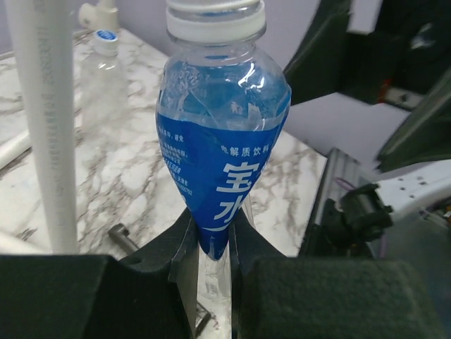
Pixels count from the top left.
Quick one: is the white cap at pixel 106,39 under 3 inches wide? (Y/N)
Y
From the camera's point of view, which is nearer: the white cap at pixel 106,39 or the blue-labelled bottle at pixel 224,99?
The blue-labelled bottle
